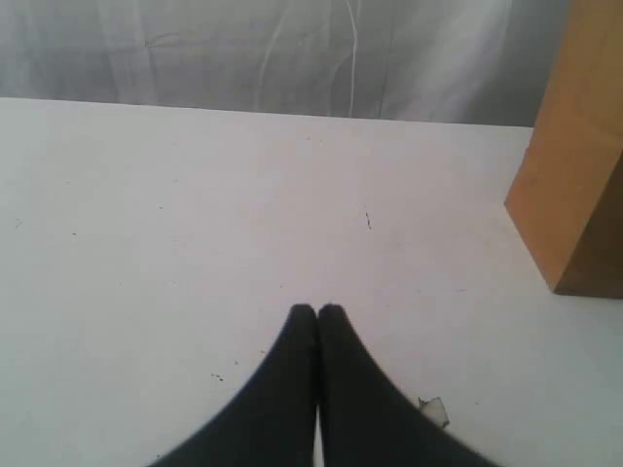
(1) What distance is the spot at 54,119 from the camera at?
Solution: approx. 64.4 centimeters
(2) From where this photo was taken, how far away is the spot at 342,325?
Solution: approx. 10.2 centimeters
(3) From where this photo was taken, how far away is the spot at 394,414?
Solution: approx. 7.1 centimeters
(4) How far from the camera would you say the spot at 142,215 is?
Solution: approx. 47.0 centimeters
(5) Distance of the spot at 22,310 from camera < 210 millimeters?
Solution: no
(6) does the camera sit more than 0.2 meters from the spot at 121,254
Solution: yes
